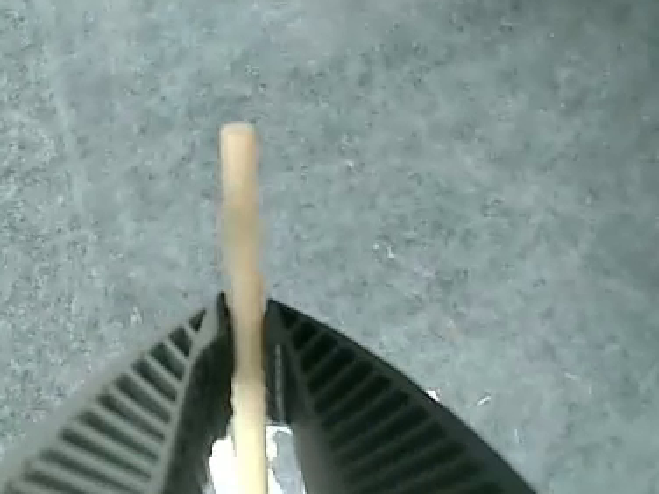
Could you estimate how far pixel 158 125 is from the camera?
28.2 centimetres

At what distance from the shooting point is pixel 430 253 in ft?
0.888

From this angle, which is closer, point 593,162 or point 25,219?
point 593,162

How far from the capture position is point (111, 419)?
97mm

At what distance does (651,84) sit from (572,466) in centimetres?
12.7

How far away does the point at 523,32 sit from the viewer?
256mm

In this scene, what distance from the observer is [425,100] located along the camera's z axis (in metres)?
0.264

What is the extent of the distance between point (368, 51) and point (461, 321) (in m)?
0.097

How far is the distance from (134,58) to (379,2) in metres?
0.090

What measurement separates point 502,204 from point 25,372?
0.189m

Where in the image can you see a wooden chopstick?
[239,230]

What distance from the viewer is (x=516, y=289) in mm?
267

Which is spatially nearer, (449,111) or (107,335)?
(449,111)

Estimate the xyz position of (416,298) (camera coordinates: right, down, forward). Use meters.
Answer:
(0.030, 0.018, 0.274)

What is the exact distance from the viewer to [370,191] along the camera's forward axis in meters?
0.271

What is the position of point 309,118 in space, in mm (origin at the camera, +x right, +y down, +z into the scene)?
(-7, -45, 272)

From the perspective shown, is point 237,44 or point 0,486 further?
point 237,44

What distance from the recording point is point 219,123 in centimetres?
27.7
